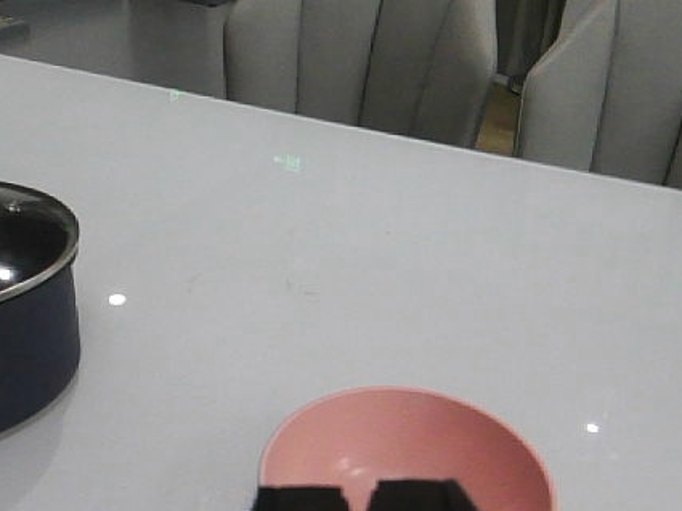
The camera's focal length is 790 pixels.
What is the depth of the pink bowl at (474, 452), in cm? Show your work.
Actual size ≈ 13.3 cm
Edge pixels: (265, 449), (553, 487)
Apparent size = √((553 − 265)² + (487 − 449)²) = 290 px
Distance = focal length × actual size / apparent size = 790 × 13.3 / 290 = 36.2 cm
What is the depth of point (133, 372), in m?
0.501
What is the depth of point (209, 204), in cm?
72.7
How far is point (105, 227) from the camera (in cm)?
67.0
